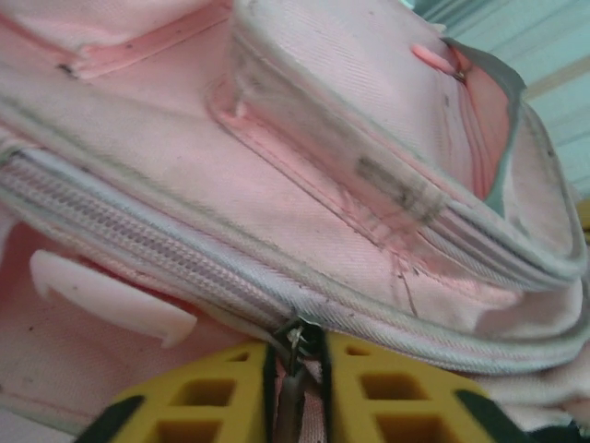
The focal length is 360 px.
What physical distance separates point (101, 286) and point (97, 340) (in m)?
0.022

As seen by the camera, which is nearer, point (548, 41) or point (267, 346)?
point (267, 346)

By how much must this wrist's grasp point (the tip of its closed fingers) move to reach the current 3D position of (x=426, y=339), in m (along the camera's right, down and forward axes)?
(0.035, -0.002, 0.002)

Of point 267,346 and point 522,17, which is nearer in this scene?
point 267,346

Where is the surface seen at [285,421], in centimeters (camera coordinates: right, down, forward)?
(-0.1, 4.4, 7.8)

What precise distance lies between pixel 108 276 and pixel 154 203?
0.019m

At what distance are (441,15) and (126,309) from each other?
94.6cm

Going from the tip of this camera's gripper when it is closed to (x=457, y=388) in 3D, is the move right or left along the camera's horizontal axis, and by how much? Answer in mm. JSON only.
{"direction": "right", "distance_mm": 29}

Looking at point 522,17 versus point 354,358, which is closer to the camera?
point 354,358

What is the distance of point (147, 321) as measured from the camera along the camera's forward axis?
0.082 m

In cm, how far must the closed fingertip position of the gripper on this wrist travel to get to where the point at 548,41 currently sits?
84.5

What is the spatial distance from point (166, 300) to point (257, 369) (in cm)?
2.7

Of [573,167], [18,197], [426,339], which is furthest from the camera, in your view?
[573,167]

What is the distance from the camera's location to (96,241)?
7.6cm

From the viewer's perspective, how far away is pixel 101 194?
0.074 meters

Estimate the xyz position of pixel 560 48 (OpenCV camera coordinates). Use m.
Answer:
(0.501, -0.318, 0.663)

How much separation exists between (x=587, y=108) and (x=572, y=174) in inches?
4.69

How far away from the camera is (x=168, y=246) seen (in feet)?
0.253

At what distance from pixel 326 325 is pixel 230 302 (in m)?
0.024

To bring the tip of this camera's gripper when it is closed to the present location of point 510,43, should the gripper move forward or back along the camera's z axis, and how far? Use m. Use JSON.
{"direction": "forward", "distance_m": 0.623}

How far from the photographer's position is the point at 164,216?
0.259 ft

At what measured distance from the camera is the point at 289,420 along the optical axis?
0.079 metres

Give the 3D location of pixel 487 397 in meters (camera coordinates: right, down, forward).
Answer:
(0.034, 0.031, 0.062)

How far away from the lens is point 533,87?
69.2 centimetres

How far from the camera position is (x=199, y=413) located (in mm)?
59

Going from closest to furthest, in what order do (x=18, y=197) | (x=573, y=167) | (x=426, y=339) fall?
(x=18, y=197) → (x=426, y=339) → (x=573, y=167)

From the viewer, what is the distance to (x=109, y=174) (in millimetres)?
77
